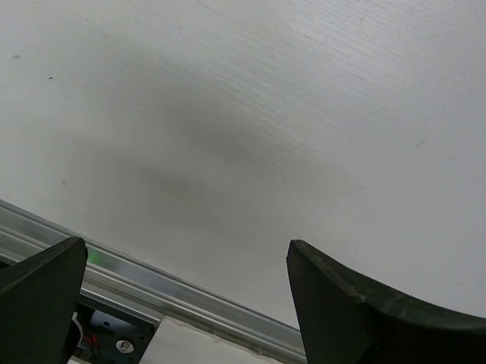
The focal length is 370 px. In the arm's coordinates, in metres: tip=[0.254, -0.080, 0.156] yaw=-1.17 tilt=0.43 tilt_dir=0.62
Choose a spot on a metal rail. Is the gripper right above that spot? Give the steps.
Metal rail: pixel (11, 234)
Where the gripper would land: (211, 142)
Error right in the image ≈ -0.199 m
Error up in the image ≈ -0.106 m
Image right, in the arm's axes = (cos(yaw), sin(yaw)) = (cos(-1.17), sin(-1.17)) = (0.390, -0.921)
Image up, in the arm's axes = (-sin(yaw), cos(yaw)) = (0.921, 0.390)
Move = error right * image right + error up * image up = -0.199 * (0.390, -0.921) + (-0.106) * (0.921, 0.390) = (-0.175, 0.142) m
Goal = tip + move = (0.254, -0.080) + (-0.175, 0.142) = (0.079, 0.062) m
Length of the move = sqrt((-0.175)^2 + 0.142^2) = 0.225 m
Lined up (within 0.02 m)? 0.225 >= 0.02, so no
